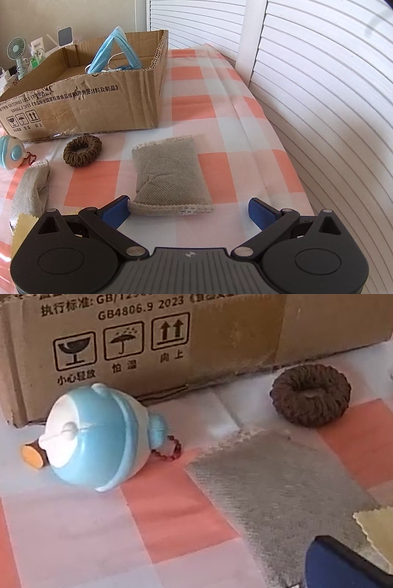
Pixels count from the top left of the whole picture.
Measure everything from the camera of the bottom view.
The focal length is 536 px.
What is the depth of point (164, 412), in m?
0.287
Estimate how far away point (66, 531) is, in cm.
23.3
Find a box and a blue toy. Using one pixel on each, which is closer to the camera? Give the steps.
Box: pixel (216, 324), depth ≈ 27.1 cm
Blue toy: pixel (98, 446), depth ≈ 22.2 cm
Compare the depths: 22.2 < 27.1
Answer: blue toy
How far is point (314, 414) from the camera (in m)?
0.273
